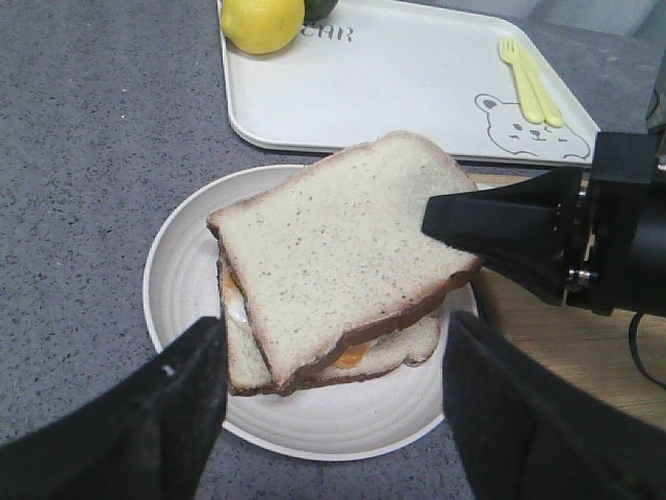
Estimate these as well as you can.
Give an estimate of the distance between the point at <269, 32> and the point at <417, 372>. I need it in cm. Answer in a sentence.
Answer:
The distance from the point at <269, 32> to the point at <417, 372> is 31.4 cm.
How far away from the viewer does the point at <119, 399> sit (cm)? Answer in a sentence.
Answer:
Seen from the camera, the point at <119, 399> lies at a depth of 7.8 cm.
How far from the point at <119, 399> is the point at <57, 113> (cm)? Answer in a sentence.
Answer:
A straight line from the point at <57, 113> to the point at <119, 399> would be 35.9 cm long.
